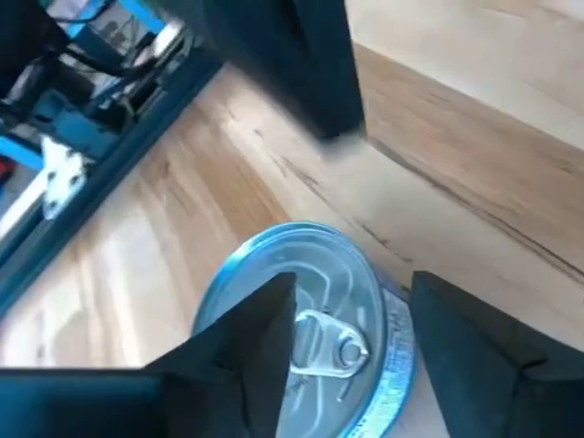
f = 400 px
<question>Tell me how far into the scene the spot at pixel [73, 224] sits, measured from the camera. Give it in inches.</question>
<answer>Approximately 10.9 in.</answer>
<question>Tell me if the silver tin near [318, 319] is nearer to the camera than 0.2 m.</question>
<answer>Yes.</answer>
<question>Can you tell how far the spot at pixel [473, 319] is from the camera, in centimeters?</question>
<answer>7.3 cm.</answer>
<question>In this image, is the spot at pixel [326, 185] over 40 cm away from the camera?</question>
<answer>No.</answer>
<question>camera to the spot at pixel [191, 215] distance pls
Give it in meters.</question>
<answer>0.202 m.</answer>
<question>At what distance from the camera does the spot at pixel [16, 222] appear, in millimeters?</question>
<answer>Somewhere near 335 mm.</answer>
